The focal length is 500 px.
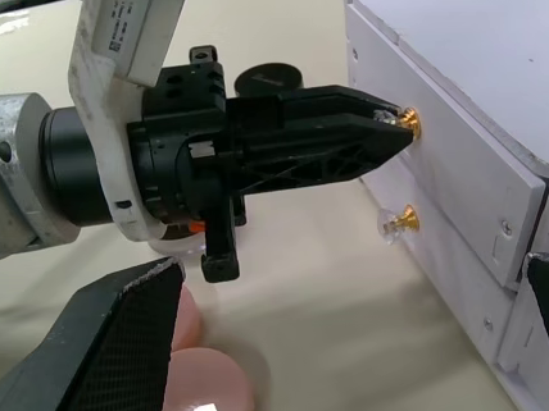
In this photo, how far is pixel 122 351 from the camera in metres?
0.072

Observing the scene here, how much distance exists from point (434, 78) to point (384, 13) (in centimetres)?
4.8

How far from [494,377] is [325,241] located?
4.50 inches

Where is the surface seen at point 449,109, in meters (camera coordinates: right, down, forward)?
(0.063, -0.035, 0.179)

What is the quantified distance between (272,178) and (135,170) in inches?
1.91

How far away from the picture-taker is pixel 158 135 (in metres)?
0.176

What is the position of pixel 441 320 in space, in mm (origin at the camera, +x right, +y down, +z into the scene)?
(82, 56, 239)

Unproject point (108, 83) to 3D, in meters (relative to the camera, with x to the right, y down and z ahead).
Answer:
(-0.050, -0.037, 0.160)

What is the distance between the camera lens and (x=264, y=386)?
23.0 cm

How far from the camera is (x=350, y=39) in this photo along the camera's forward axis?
256mm

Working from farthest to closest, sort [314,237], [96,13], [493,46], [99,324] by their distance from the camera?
1. [314,237]
2. [493,46]
3. [96,13]
4. [99,324]

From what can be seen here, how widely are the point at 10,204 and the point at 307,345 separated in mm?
141

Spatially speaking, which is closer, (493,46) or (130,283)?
(130,283)

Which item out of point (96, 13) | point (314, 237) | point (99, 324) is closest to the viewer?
point (99, 324)

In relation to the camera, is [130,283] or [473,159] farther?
[473,159]

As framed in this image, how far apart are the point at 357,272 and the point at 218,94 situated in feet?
0.420

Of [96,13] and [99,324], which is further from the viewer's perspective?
[96,13]

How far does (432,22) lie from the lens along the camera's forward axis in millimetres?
207

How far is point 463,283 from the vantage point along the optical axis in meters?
0.213

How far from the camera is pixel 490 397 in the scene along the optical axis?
209 millimetres

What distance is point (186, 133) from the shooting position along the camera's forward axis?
0.176m

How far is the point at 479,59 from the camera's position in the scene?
7.13 inches

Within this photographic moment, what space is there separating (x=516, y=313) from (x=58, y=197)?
0.175m
